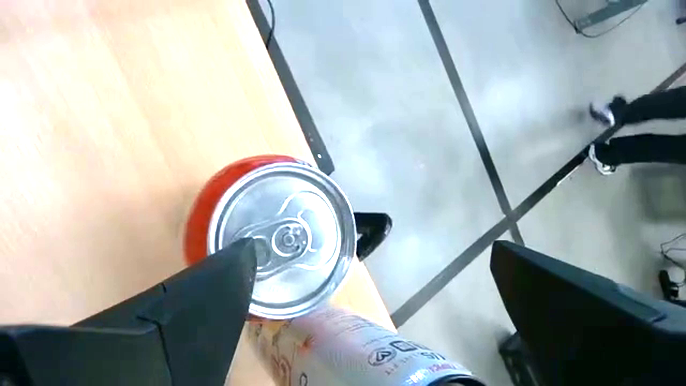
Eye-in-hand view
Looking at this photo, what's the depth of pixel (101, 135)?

7.7 in

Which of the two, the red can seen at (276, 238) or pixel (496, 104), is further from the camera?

Pixel (496, 104)

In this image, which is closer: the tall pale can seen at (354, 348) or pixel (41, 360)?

Pixel (41, 360)

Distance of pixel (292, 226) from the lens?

4.8 in

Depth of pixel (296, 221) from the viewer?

4.8 in

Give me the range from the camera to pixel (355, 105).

56.7 in

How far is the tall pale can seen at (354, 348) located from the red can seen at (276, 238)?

2.2 in

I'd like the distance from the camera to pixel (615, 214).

96.6 in

